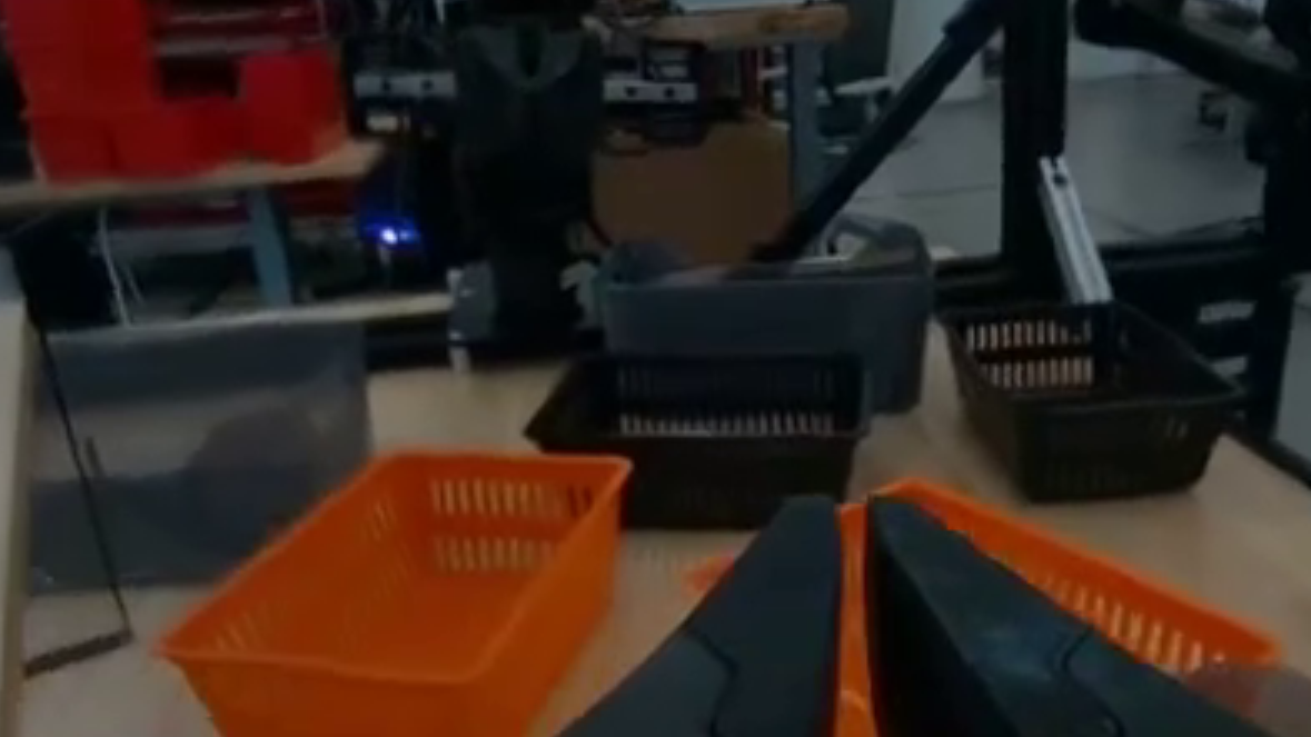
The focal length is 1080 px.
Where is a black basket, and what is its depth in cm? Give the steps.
Position in the image: (755, 455)
Endpoints: (538, 443), (855, 443)
Apparent size = 855 − 538 = 317 px
True size ≈ 14.7 cm
Distance from the camera = focal length × true size ÷ apparent size = 1080 × 14.7 ÷ 317 = 50.1 cm
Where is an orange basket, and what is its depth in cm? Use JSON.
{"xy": [385, 641], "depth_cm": 43.9}
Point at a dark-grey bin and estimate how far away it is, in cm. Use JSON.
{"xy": [245, 421], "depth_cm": 49.5}
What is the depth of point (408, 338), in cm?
76.1
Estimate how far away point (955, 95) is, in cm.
74.8
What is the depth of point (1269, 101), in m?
0.810
